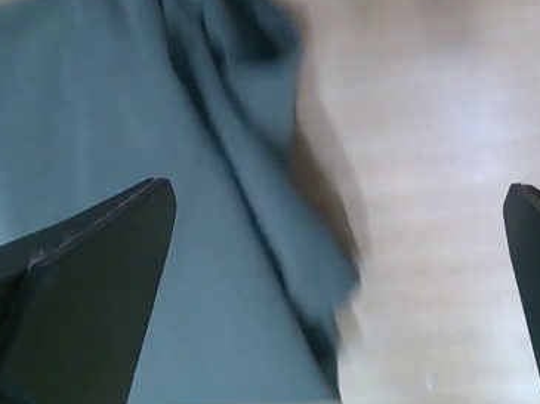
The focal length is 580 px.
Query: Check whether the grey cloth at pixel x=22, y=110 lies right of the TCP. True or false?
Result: false
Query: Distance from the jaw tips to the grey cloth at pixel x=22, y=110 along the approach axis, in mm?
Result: 75
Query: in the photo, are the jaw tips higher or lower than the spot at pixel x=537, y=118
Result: lower
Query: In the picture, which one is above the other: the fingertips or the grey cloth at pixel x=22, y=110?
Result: the grey cloth at pixel x=22, y=110
